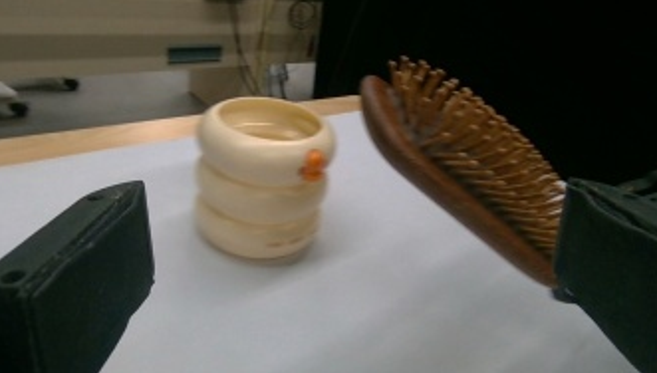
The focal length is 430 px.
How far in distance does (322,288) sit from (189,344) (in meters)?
0.101

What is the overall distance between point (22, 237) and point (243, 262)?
0.159 meters

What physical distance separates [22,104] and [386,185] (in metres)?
1.785

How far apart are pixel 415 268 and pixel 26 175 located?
340 mm

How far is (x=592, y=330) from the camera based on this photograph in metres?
0.332

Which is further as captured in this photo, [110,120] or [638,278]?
[110,120]

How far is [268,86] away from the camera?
6.042 feet

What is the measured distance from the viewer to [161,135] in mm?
498

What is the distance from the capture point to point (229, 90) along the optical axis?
6.098 ft

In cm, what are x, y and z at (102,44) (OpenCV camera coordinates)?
(-72.1, -45.2, 131.6)

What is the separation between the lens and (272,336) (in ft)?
0.890

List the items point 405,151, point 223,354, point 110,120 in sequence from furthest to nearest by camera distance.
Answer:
point 110,120 → point 223,354 → point 405,151

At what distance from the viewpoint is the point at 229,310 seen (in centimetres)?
28.1

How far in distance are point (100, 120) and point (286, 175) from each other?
5.751 ft

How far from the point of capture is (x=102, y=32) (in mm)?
1298

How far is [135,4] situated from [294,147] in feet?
4.285

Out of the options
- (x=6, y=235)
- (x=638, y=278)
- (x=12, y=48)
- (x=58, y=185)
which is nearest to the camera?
(x=638, y=278)

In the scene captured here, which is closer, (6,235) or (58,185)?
(6,235)

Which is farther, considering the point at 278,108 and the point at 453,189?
the point at 278,108

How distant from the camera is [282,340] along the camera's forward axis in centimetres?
27.0

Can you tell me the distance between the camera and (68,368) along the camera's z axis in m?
0.064

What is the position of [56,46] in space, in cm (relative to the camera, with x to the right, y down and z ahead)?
(-82.4, -42.4, 124.1)

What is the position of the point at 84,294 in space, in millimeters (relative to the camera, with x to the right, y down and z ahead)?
(-39, 17, 67)
